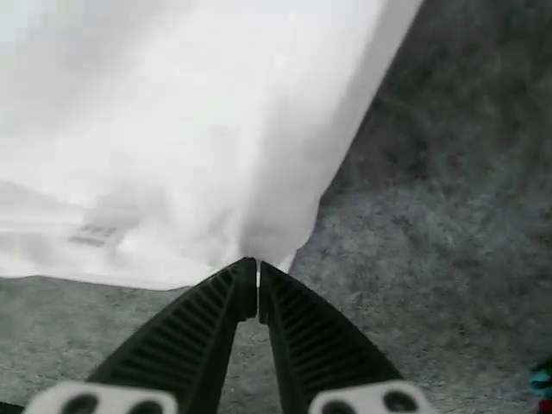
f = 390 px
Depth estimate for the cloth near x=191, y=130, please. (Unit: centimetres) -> 13
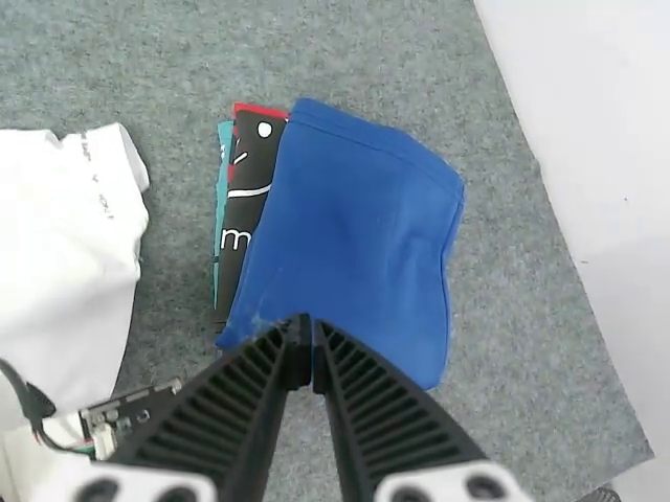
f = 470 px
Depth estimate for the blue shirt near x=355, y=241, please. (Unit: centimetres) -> 30
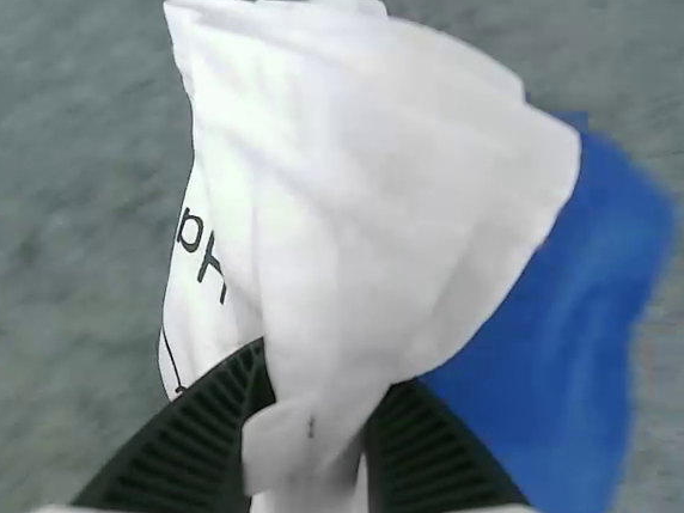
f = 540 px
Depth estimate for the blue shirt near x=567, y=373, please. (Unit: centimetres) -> 24
